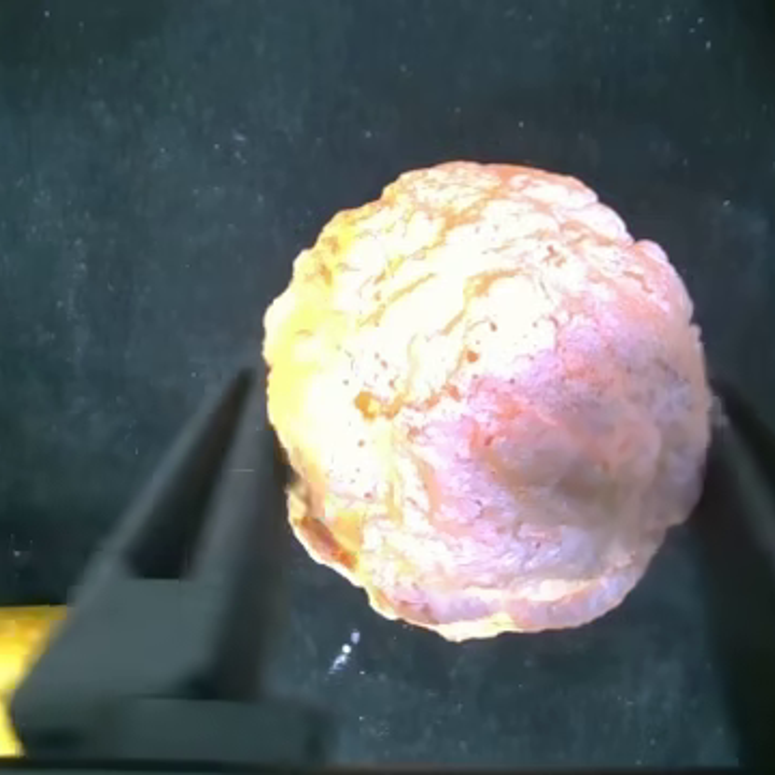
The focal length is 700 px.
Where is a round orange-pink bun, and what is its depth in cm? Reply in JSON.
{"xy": [487, 364], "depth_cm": 8.5}
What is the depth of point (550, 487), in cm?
9.0
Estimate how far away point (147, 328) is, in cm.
13.6
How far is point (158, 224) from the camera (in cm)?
13.0
